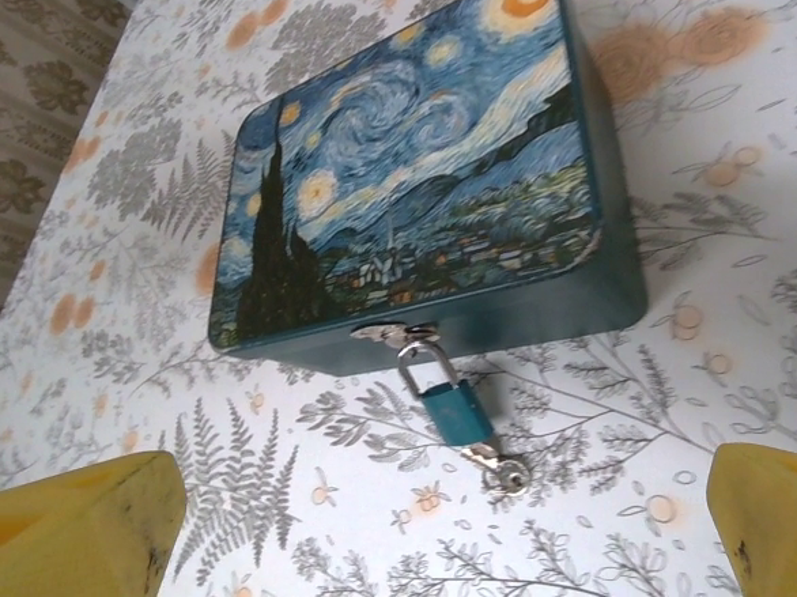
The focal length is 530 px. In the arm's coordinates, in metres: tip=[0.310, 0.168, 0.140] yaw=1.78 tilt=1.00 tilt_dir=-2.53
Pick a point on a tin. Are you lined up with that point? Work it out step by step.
Tin: at (408, 176)
Where the gripper would land if lowered straight down: (628, 495)
Gap right in the picture ≈ -0.042 m
Gap up in the picture ≈ 0.109 m
Picture right, in the arm's axes = (cos(yaw), sin(yaw)) = (cos(1.78), sin(1.78)) = (-0.208, 0.978)
Picture up, in the arm's axes = (-sin(yaw), cos(yaw)) = (-0.978, -0.208)
Move = gap right · picture right + gap up · picture up = -0.042 · (-0.208, 0.978) + 0.109 · (-0.978, -0.208) = (-0.098, -0.064) m
Goal = tip + move = (0.310, 0.168) + (-0.098, -0.064) = (0.212, 0.104) m
Distance to move = √((-0.098)² + (-0.064)²) = 0.117 m
Lined up (within 0.02 m)? 0.117 ≥ 0.02, so no
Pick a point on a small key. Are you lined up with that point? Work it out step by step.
Small key: at (498, 469)
Where the gripper would land if lowered straight down: (628, 495)
Gap right in the picture ≈ -0.049 m
Gap up in the picture ≈ 0.013 m
Picture right, in the arm's axes = (cos(yaw), sin(yaw)) = (cos(1.78), sin(1.78)) = (-0.208, 0.978)
Picture up, in the arm's axes = (-sin(yaw), cos(yaw)) = (-0.978, -0.208)
Move = gap right · picture right + gap up · picture up = -0.049 · (-0.208, 0.978) + 0.013 · (-0.978, -0.208) = (-0.003, -0.051) m
Goal = tip + move = (0.310, 0.168) + (-0.003, -0.051) = (0.307, 0.117) m
Distance to move = √((-0.003)² + (-0.051)²) = 0.051 m
Lined up (within 0.02 m)? 0.051 ≥ 0.02, so no
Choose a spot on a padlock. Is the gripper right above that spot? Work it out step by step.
Padlock: at (446, 407)
Where the gripper would land if lowered straight down: (628, 495)
Gap right in the picture ≈ -0.059 m
Gap up in the picture ≈ 0.035 m
Picture right, in the arm's axes = (cos(yaw), sin(yaw)) = (cos(1.78), sin(1.78)) = (-0.208, 0.978)
Picture up, in the arm's axes = (-sin(yaw), cos(yaw)) = (-0.978, -0.208)
Move = gap right · picture right + gap up · picture up = -0.059 · (-0.208, 0.978) + 0.035 · (-0.978, -0.208) = (-0.022, -0.065) m
Goal = tip + move = (0.310, 0.168) + (-0.022, -0.065) = (0.288, 0.103) m
Distance to move = √((-0.022)² + (-0.065)²) = 0.069 m
Lined up (within 0.02 m)? 0.069 ≥ 0.02, so no
